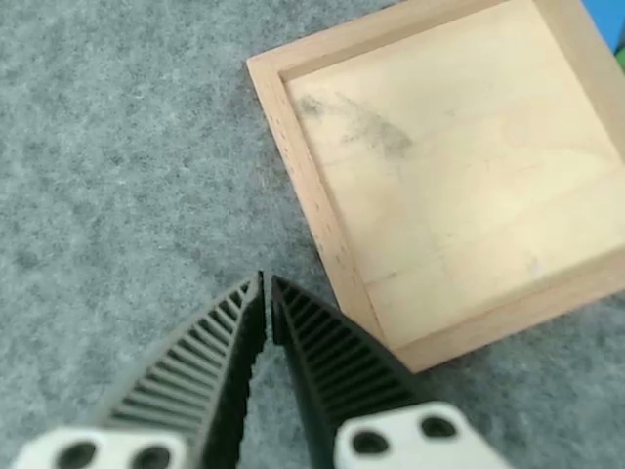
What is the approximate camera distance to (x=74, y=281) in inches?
5.49

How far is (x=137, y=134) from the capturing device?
14.7 centimetres

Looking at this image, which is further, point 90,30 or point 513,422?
point 90,30

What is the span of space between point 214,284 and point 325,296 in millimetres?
35

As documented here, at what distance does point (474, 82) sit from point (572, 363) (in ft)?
0.309

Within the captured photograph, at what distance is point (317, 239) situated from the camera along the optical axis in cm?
14.1

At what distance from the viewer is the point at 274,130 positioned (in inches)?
5.76

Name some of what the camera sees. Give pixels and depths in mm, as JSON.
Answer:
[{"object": "tray", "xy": [322, 204], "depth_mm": 142}]

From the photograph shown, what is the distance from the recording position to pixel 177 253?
141 mm

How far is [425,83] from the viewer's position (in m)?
0.149

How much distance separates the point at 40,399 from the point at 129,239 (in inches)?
2.14

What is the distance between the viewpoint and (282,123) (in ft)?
0.481

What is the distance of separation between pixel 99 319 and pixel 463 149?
0.127m

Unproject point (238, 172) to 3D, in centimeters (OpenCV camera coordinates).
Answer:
(-2.1, -1.8, 14.5)

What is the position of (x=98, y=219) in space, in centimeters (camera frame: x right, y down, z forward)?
(-6.5, -0.3, 14.2)

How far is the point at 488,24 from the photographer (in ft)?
0.496
